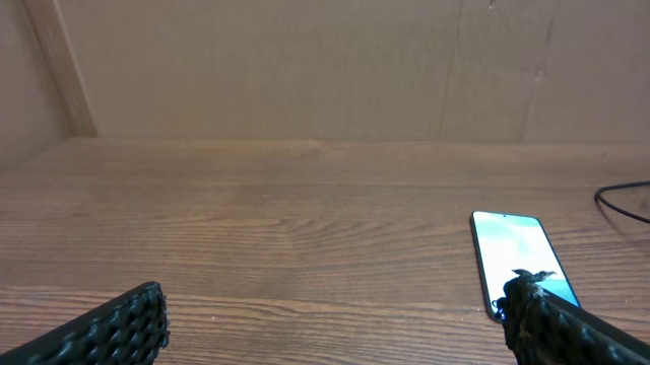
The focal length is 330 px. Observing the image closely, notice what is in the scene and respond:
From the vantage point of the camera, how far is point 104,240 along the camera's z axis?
378 mm

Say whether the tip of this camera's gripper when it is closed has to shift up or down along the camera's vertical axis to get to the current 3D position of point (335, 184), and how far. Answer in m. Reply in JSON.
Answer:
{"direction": "up", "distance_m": 0.032}

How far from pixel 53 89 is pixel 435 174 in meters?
0.71

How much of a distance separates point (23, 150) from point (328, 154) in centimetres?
54.5

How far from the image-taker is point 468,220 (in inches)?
15.72

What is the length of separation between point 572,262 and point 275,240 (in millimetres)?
312

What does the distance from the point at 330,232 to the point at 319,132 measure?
0.925 ft

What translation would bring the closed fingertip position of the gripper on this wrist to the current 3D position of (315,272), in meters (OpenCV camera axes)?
(-0.010, 0.056, 0.235)

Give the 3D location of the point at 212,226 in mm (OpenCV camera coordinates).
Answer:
(-136, 53, 397)

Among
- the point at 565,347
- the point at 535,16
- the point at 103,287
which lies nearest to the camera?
the point at 565,347

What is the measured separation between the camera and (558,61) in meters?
0.53

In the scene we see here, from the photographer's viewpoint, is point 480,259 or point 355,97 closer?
point 480,259

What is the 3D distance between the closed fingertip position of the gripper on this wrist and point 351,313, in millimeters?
209

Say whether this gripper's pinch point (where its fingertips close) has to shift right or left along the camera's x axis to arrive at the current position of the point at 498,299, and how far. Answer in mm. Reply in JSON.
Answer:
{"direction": "right", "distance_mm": 141}

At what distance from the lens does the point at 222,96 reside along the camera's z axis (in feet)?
1.97

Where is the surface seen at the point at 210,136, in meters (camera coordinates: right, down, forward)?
(-0.224, -0.091, 0.640)

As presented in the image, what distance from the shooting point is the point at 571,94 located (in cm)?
55.4

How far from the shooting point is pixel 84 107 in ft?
2.07

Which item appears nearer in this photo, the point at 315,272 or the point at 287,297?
the point at 287,297

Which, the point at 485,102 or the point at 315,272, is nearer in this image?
the point at 315,272

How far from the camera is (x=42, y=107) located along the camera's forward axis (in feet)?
1.99

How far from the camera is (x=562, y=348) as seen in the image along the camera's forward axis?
76 mm

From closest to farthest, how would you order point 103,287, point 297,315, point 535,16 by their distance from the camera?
point 297,315 < point 103,287 < point 535,16

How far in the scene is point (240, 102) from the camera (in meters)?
0.60

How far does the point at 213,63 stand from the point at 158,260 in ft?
1.20

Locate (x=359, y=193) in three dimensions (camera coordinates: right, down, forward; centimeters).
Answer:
(4.5, 1.4, 45.7)

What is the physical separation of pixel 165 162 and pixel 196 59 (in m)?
0.19
